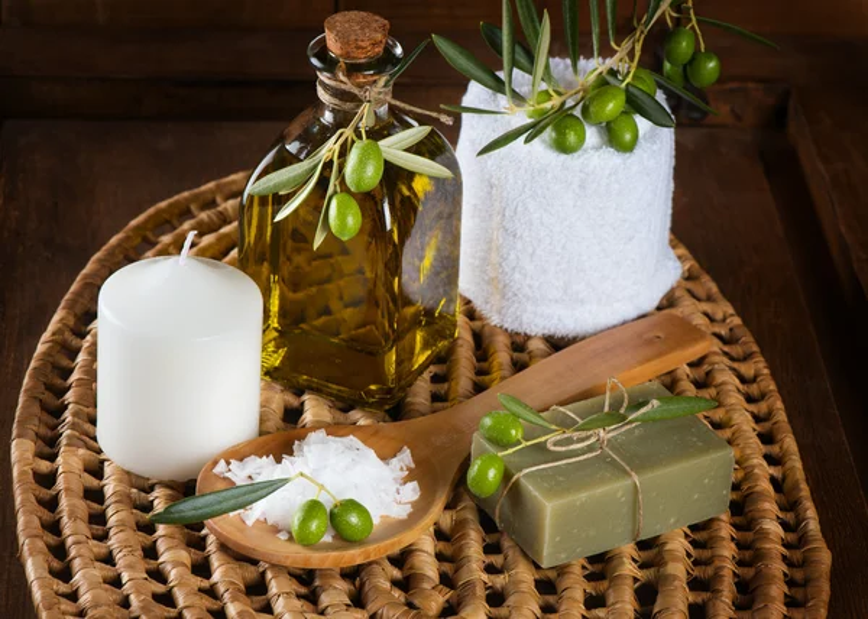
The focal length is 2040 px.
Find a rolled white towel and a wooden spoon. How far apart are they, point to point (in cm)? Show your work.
Rolled white towel: pixel (564, 223), depth ≈ 85.9 cm
Wooden spoon: pixel (453, 434), depth ≈ 81.9 cm
Gap in the image plane ≈ 9.8 cm
Depth gap = 85.9 − 81.9 = 4.0 cm
Total distance = √(gap in the image plane² + depth gap²) = √(9.8² + 4.0²) = 10.6 cm
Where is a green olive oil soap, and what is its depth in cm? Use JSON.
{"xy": [608, 486], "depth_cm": 75.5}
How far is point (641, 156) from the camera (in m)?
0.85
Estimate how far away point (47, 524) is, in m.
0.77
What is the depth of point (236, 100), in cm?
114.2
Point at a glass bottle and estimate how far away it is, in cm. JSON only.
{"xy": [369, 272], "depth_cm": 81.8}
